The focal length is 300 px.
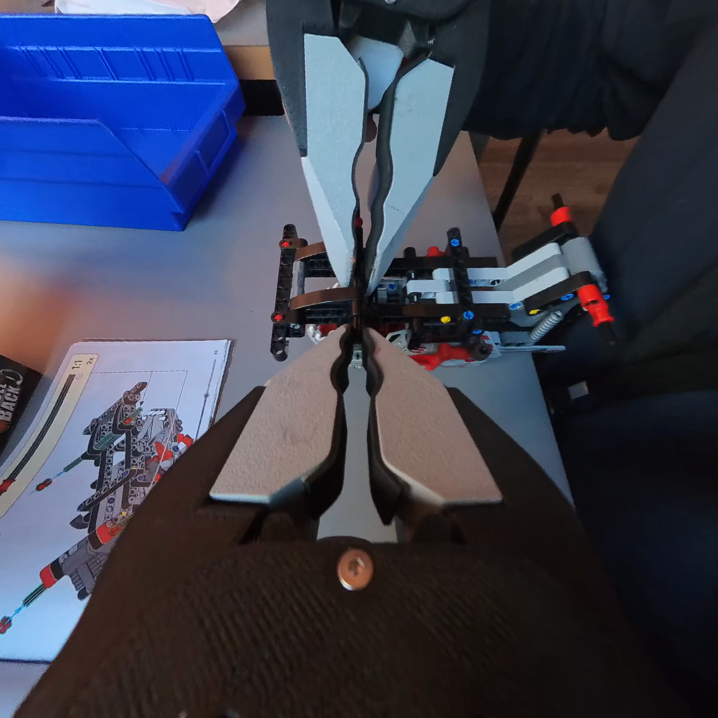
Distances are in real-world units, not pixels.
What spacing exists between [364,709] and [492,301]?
169 millimetres

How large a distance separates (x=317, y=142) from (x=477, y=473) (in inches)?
5.55

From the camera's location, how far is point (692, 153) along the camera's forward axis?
0.461 ft

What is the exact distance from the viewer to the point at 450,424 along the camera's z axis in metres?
0.082

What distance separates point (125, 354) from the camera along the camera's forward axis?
239 millimetres

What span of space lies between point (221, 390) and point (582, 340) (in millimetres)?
248

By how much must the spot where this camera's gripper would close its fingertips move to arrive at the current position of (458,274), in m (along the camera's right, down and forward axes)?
(0.056, -0.032, 0.016)

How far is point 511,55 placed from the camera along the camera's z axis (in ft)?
0.724

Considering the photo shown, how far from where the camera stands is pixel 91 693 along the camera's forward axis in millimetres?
38

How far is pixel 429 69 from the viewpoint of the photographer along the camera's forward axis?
12.7cm

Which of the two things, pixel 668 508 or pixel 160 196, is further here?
pixel 160 196

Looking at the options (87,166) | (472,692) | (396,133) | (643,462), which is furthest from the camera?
(87,166)

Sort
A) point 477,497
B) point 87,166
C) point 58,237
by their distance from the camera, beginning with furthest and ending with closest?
point 58,237
point 87,166
point 477,497

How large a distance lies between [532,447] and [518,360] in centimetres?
6.5

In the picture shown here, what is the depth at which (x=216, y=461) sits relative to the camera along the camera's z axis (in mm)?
72

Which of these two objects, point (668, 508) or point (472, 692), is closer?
point (472, 692)

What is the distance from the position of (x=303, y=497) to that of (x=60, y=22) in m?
0.554

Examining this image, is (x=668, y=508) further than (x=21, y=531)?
No

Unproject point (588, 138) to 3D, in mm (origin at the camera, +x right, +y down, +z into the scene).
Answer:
(1214, -1167, 1594)

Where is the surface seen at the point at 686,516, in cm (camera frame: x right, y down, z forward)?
(14.7, 7.1, 13.5)

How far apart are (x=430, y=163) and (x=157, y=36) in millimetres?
397

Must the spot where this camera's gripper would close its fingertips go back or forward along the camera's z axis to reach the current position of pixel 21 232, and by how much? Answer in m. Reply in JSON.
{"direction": "forward", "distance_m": 0.159}

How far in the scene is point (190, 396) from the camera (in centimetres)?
22.0

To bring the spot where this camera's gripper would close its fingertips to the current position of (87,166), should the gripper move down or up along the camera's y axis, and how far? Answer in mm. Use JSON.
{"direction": "up", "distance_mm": 140}

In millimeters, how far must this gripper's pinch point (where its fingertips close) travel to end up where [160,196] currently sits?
243

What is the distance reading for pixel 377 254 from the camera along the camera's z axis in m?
0.150

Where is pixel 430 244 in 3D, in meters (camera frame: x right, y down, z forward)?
(0.069, -0.110, 0.288)
